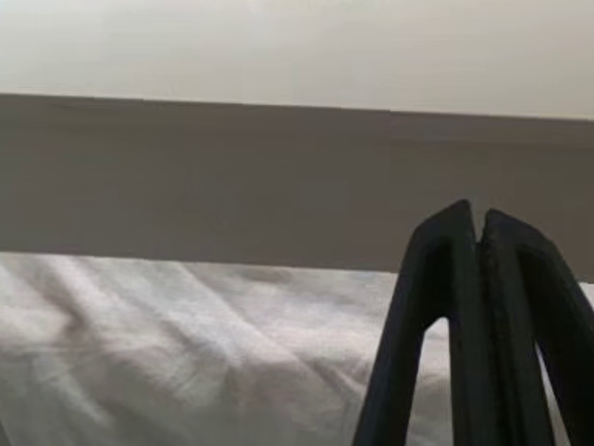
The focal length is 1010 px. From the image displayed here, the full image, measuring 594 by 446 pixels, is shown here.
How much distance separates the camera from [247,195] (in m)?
0.49

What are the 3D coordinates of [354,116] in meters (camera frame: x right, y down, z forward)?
(0.026, -0.046, 0.445)

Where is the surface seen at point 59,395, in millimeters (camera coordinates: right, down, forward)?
(-184, 136, 803)

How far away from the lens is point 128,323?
0.81m

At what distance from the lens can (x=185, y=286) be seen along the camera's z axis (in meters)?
0.81

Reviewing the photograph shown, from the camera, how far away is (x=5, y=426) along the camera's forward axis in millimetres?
817

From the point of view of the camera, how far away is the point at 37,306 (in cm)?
82.1

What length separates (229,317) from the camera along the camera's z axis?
80.0cm

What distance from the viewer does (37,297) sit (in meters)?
0.83

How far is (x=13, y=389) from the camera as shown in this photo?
0.81 metres

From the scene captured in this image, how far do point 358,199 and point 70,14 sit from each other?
176 mm

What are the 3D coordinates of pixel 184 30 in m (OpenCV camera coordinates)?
(-0.053, -0.093, 0.505)

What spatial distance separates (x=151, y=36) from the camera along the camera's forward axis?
501 millimetres
